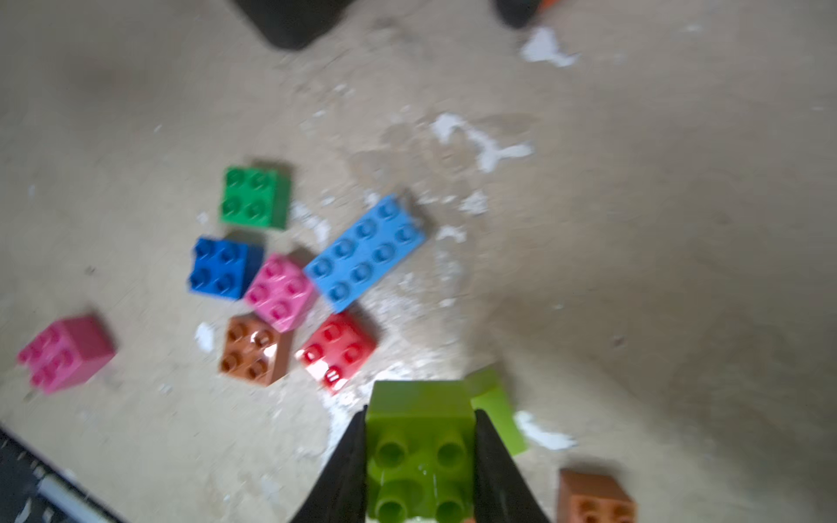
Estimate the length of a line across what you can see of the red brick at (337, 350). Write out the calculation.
Real size ~ 3.2 cm
Edge pixels: (315, 331), (359, 370)
Apparent size = sqrt((359 - 315)**2 + (370 - 331)**2) = 59 px
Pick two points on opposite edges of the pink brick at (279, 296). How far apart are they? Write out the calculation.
Real size ~ 3.5 cm
Edge pixels: (263, 319), (301, 267)
Apparent size = sqrt((301 - 263)**2 + (319 - 267)**2) = 64 px
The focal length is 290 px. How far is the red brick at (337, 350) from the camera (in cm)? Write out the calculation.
Depth = focal length * real size / apparent size = 290 * 3.2 / 59 = 15.7 cm
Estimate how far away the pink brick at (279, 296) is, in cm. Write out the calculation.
Depth = focal length * real size / apparent size = 290 * 3.5 / 64 = 15.9 cm
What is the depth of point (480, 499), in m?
0.08
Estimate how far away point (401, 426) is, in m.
0.08
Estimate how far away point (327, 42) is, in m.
0.19
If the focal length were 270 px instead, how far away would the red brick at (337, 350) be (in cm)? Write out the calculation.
Depth = focal length * real size / apparent size = 270 * 3.2 / 59 = 14.6 cm
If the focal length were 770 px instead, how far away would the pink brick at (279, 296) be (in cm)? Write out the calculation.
Depth = focal length * real size / apparent size = 770 * 3.5 / 64 = 42.1 cm
